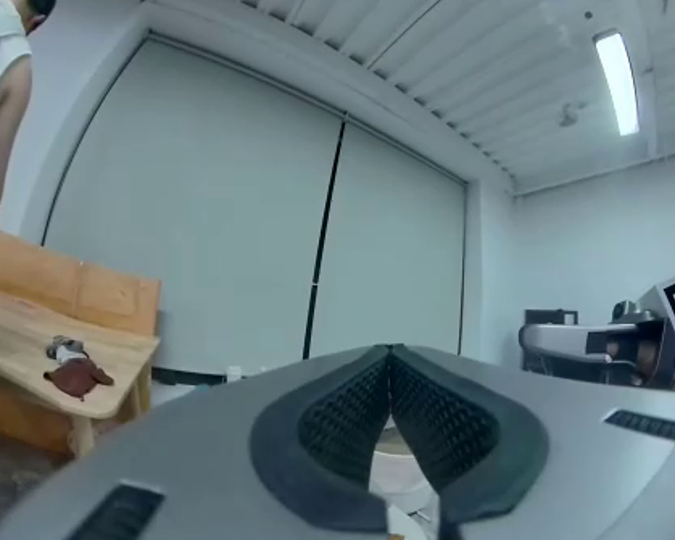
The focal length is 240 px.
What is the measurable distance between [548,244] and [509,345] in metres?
1.416

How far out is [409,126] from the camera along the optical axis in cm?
193.2

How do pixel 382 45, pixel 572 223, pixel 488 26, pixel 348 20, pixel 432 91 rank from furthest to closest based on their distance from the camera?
pixel 572 223 → pixel 432 91 → pixel 382 45 → pixel 348 20 → pixel 488 26

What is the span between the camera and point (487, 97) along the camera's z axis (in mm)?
1609

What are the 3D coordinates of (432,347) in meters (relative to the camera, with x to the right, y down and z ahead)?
(0.876, 0.762, 2.198)

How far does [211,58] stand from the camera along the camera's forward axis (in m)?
1.359

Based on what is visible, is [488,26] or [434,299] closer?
[488,26]

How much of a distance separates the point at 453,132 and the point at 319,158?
1567 millimetres

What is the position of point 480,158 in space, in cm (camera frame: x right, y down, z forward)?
(170.2, -131.7, 239.2)

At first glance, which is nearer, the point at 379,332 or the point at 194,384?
the point at 194,384

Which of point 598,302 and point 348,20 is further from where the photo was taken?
point 598,302

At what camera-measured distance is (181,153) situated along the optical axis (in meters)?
1.340

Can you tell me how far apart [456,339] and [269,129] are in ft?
8.497

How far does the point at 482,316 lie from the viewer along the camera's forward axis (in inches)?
91.27

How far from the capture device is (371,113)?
1859 millimetres

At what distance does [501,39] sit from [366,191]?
1634 millimetres

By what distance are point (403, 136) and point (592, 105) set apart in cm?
193.7

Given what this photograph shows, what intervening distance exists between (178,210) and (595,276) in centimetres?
392.8

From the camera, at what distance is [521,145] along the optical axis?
209.5cm

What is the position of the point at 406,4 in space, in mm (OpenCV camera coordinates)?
(379, -1769, 1010)

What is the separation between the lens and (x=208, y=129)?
1.410 metres

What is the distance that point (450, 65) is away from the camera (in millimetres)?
1407

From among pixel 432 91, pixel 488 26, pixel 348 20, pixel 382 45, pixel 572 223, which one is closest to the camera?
pixel 488 26
